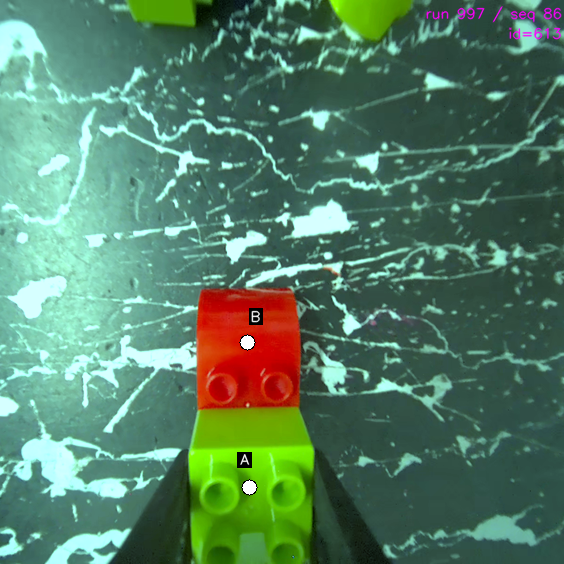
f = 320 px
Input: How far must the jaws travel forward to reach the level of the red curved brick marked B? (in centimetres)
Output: 1.4
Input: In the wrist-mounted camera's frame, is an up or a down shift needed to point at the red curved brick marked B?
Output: up
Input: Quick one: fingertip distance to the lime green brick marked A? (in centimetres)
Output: 1.7
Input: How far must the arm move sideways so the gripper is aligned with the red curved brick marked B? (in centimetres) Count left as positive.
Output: 0.2
